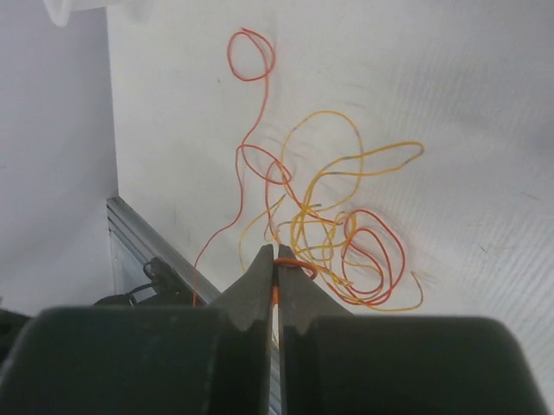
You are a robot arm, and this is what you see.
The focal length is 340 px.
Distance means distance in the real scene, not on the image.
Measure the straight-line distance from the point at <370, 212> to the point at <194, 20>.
About 28.1cm
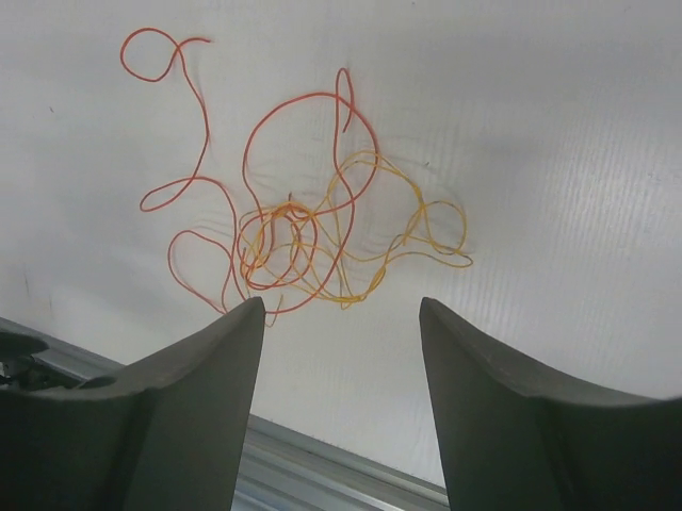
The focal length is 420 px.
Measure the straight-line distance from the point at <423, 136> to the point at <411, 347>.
About 16.0cm
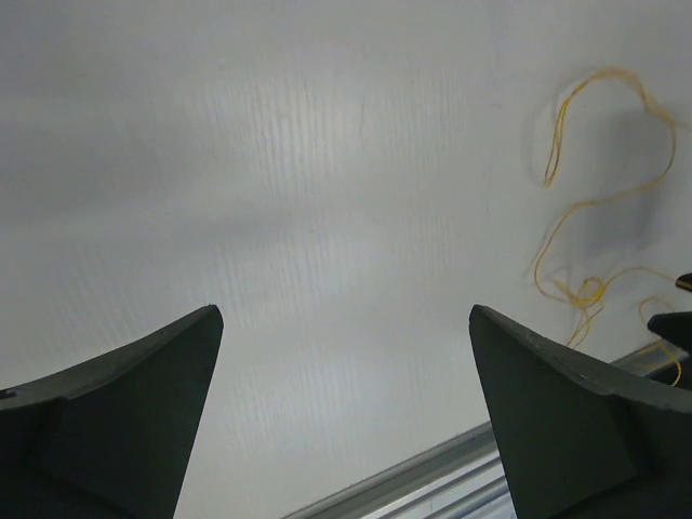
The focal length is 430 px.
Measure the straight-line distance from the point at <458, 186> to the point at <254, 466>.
About 23.8cm
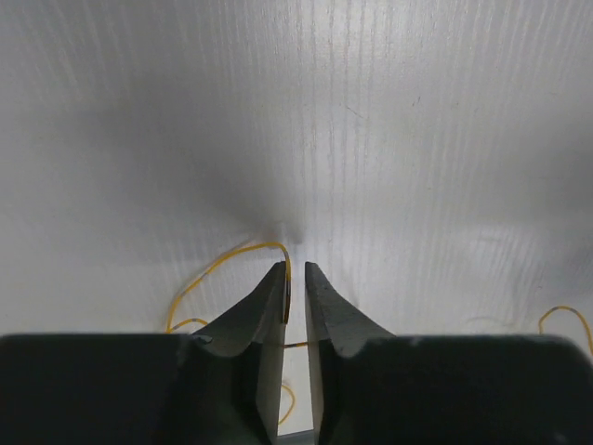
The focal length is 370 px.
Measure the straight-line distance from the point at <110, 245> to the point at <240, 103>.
About 7.6cm
